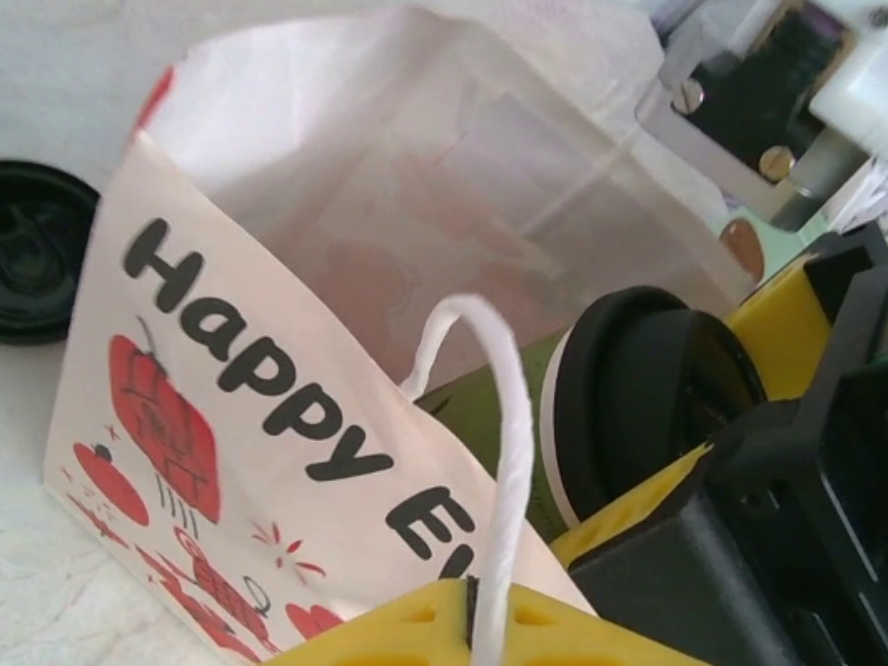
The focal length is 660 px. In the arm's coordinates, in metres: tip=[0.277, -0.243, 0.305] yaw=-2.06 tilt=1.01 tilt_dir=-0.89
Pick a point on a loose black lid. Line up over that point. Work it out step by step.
Loose black lid: at (12, 249)
Going straight down, the gripper lands at: (163, 663)
Error right in the image ~ -0.107 m
Error up in the image ~ 0.186 m
Image right, in the arm's axes = (cos(yaw), sin(yaw)) = (cos(-2.06), sin(-2.06)) = (-0.470, -0.883)
Image up, in the arm's axes = (-sin(yaw), cos(yaw)) = (0.883, -0.470)
Move = error right * image right + error up * image up = -0.107 * (-0.470, -0.883) + 0.186 * (0.883, -0.470) = (0.215, 0.007) m
Goal = tip + move = (0.277, -0.243) + (0.215, 0.007) = (0.492, -0.236) m
Length of the move = sqrt(0.215**2 + 0.007**2) = 0.215 m
Lined up before the move (within 0.02 m)? 0.215 >= 0.02, so no
